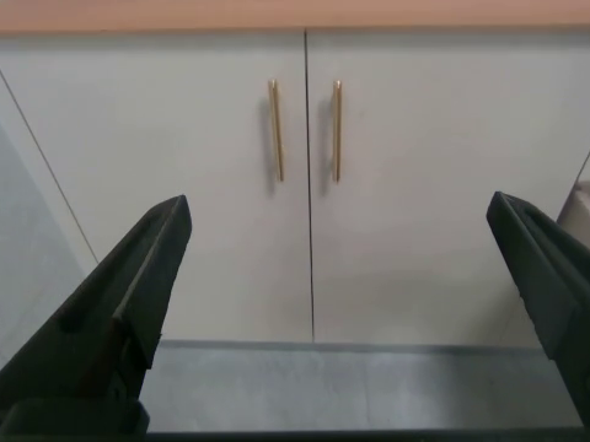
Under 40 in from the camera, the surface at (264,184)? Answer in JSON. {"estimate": true}
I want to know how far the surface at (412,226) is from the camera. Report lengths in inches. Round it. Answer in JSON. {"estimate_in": 23}
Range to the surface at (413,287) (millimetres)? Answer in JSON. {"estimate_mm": 680}
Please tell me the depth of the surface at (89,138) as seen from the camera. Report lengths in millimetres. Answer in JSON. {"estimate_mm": 526}
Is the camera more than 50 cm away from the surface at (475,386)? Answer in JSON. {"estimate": true}
